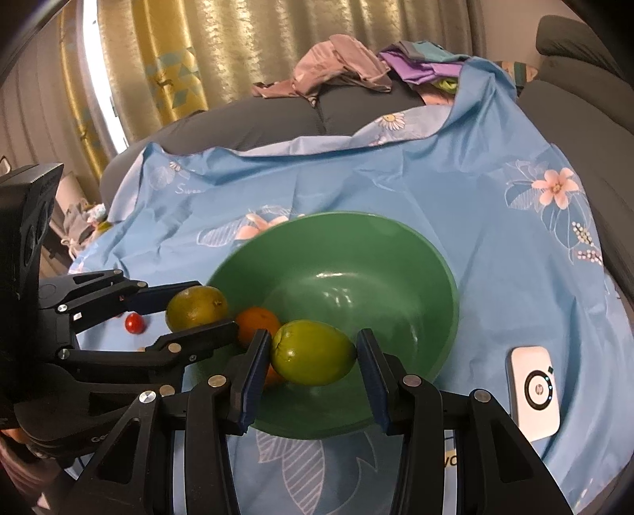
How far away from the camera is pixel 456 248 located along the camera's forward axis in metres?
0.288

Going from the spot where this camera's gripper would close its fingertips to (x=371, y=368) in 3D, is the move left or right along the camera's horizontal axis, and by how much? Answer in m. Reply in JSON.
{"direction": "right", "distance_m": 0.021}

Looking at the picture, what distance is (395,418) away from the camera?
0.063 meters

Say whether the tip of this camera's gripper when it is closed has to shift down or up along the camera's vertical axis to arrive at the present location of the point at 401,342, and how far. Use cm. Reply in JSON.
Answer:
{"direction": "down", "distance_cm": 2.7}

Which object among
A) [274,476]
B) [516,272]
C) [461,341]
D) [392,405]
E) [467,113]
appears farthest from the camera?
[467,113]

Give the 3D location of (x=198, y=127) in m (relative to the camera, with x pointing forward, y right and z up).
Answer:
(0.521, -0.317, 0.391)

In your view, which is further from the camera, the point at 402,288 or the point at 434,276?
the point at 402,288

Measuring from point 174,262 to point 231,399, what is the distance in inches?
14.21

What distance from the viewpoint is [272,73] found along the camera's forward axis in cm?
74.7

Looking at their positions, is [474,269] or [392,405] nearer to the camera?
[392,405]

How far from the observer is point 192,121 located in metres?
0.532

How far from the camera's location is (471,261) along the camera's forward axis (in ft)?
0.882

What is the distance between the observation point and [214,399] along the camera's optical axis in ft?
0.216

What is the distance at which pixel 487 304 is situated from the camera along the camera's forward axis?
0.222 meters

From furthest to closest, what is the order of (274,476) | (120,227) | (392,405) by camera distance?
(120,227), (274,476), (392,405)

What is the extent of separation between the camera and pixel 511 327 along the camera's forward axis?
0.647 feet

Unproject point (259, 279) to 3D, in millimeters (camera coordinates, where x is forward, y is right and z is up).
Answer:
(253, -60, -9)

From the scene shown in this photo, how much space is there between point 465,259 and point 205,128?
2.156 feet

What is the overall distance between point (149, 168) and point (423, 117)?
28.32 inches

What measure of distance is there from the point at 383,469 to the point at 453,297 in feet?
0.452

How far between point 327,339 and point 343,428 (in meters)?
0.050

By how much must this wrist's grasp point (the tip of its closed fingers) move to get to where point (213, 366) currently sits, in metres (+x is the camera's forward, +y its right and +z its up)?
(0.034, -0.078, -0.036)

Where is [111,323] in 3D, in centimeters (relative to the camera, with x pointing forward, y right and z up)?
(29.3, -34.0, -8.6)

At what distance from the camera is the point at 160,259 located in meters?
0.361

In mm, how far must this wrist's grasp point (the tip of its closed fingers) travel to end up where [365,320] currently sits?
114

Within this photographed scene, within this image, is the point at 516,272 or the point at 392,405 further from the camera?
the point at 516,272
